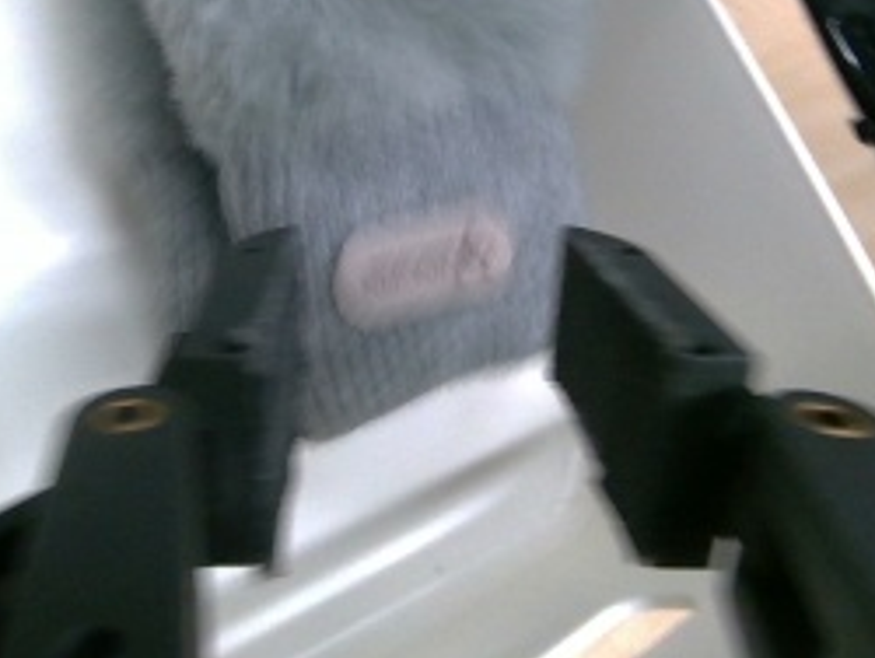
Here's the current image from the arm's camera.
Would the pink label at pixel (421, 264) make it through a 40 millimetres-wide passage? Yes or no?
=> Yes.
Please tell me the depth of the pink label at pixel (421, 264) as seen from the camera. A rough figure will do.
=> Estimated at 15 centimetres.
